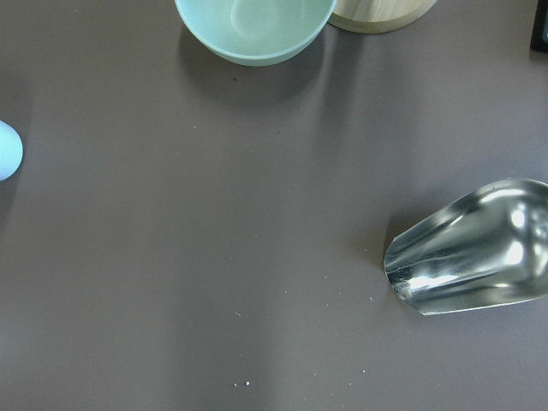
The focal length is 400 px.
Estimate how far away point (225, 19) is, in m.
0.367
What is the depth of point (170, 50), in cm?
37.4
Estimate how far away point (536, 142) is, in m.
0.356
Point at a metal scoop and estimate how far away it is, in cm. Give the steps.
Position in the image: (471, 248)
Opposite edges: (461, 197), (477, 308)
Apparent size = √((477 - 461)² + (308 - 197)²) = 112 px
Physical size ≈ 9.5 cm
Depth = focal length × physical size / apparent size = 400 × 9.5 / 112 = 33.9 cm
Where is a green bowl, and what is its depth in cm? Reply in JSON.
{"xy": [256, 26], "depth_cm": 36.8}
